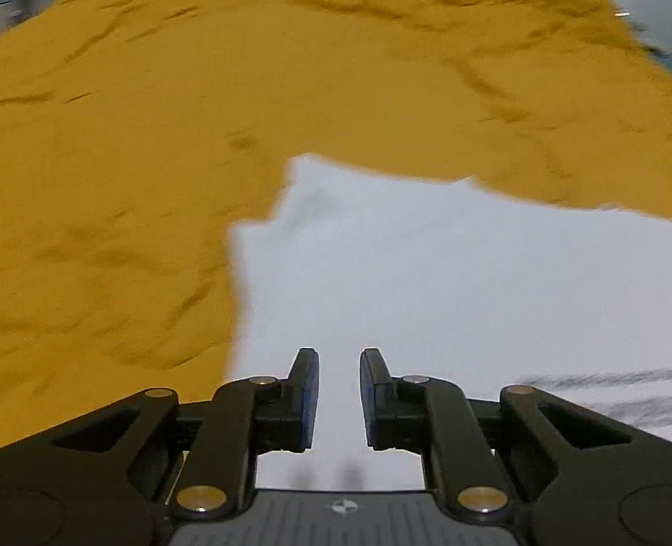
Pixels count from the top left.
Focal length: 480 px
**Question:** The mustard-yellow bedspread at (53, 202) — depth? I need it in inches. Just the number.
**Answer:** 12.7

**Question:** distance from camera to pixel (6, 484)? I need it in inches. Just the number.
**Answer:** 2.2

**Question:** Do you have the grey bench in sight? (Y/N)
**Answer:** N

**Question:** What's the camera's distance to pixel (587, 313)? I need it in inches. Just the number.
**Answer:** 12.0

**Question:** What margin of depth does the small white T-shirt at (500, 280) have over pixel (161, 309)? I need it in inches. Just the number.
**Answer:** 1.9

